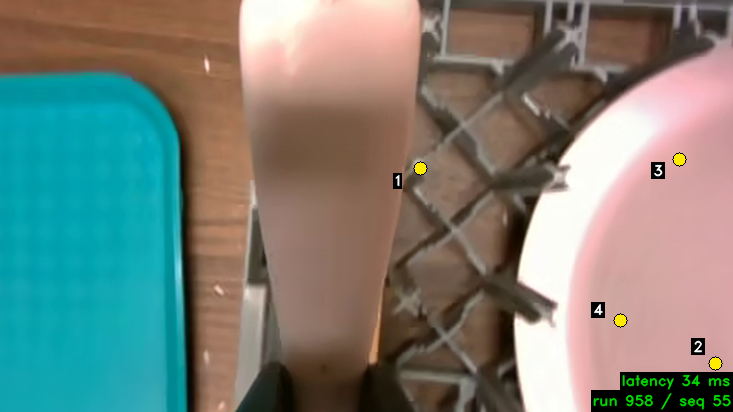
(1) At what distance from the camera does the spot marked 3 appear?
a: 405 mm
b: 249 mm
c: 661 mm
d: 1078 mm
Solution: b
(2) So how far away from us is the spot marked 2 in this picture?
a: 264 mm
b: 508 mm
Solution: a
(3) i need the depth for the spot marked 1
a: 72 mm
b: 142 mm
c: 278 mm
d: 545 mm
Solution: c
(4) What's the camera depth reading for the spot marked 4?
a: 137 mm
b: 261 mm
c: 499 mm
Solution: b
